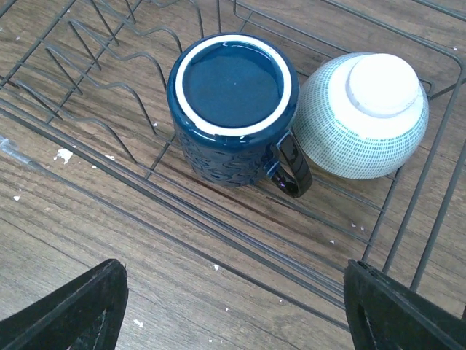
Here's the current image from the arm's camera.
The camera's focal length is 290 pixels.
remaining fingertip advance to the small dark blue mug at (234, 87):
108 millimeters
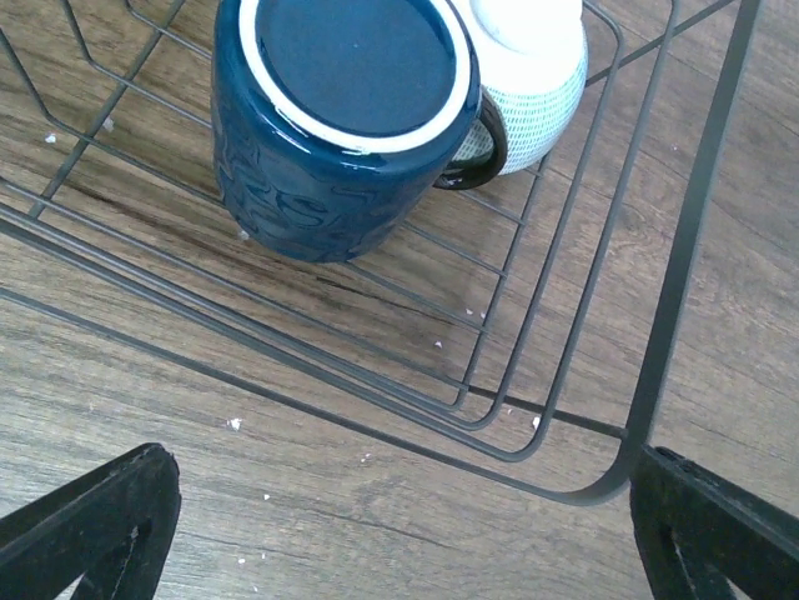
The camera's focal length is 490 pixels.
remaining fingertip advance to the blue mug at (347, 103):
78 millimeters
